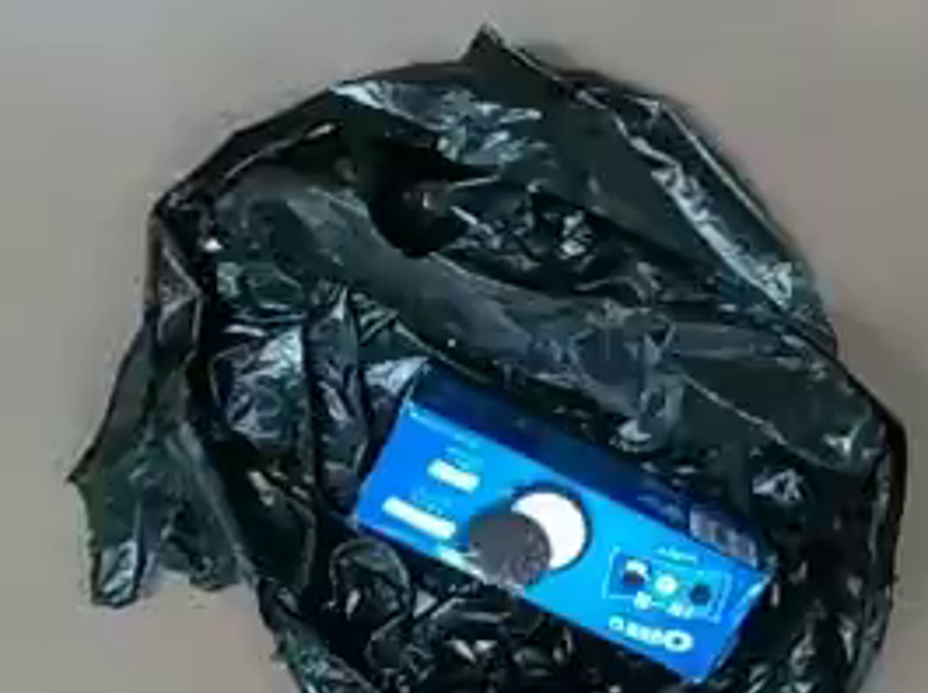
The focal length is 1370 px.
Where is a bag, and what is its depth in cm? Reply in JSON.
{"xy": [495, 607], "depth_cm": 64.8}
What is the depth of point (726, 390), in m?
0.523
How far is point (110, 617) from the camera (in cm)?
65.4
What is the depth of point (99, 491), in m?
0.622
